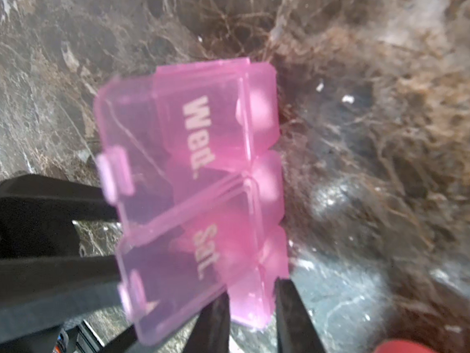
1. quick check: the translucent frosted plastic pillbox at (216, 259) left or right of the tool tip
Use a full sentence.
Aligning the TCP with the translucent frosted plastic pillbox at (216, 259) requires a shift to the left.
